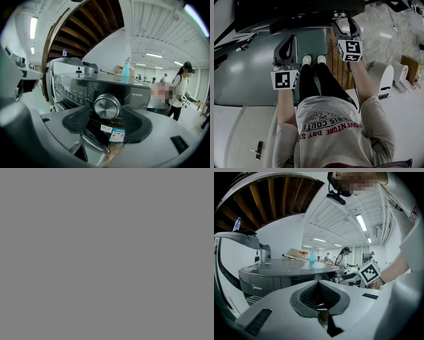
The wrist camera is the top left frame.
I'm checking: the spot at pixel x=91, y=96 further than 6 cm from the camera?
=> yes
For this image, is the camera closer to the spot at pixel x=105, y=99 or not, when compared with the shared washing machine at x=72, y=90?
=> yes
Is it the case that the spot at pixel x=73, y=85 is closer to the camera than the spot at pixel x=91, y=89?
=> no
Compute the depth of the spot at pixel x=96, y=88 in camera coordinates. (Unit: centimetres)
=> about 12.8 cm
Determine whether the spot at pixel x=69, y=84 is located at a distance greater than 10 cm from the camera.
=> yes
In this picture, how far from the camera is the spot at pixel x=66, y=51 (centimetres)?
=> about 114.7 cm
